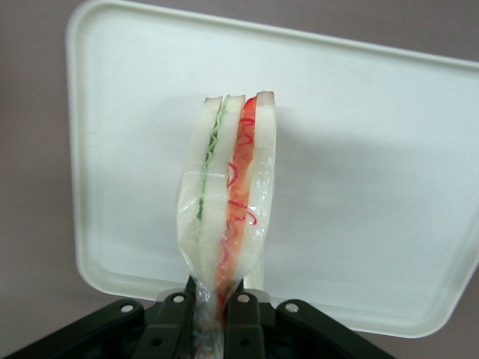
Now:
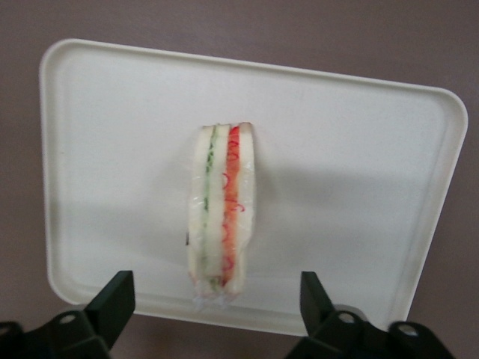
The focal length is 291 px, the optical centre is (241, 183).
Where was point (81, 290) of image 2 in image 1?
[112, 278]
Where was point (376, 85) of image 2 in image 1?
[453, 64]
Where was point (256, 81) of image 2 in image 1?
[317, 57]
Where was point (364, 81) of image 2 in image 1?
[441, 59]
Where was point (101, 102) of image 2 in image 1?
[137, 76]
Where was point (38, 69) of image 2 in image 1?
[64, 34]
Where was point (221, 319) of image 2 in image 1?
hidden
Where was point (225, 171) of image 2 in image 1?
moved
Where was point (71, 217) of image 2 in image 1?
[102, 203]
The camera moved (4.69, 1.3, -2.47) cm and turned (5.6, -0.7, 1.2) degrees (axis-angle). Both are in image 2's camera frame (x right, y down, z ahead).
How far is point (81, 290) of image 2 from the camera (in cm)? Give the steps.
In image 1: (112, 278)
Lens distortion: small
Corrected for the turn = (112, 278) rotated by (-5.6, 0.7, -1.2) degrees = (114, 313)
Shift in x = 114 - 81 = 33 px
Pixels from centre = 114 - 241 = -127 px
Depth = (focal length * move right - pixels from centre * move ahead) / shift = (291 * 4.69 - (-127) * (-2.47)) / 33 = (1364.79 - 313.69) / 33 = 1051.1 / 33 = 31.9 cm
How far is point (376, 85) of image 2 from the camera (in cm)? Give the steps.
In image 1: (453, 64)
Lens distortion: small
Corrected for the turn = (453, 64) rotated by (-5.6, 0.7, -1.2) degrees = (449, 91)
Shift in x = 449 - 376 = 73 px
Pixels from centre = 449 - 241 = 208 px
Depth = (focal length * move right - pixels from centre * move ahead) / shift = (291 * 4.69 - 208 * (-2.47)) / 73 = (1364.79 - (-513.76)) / 73 = 1878.55 / 73 = 25.7 cm
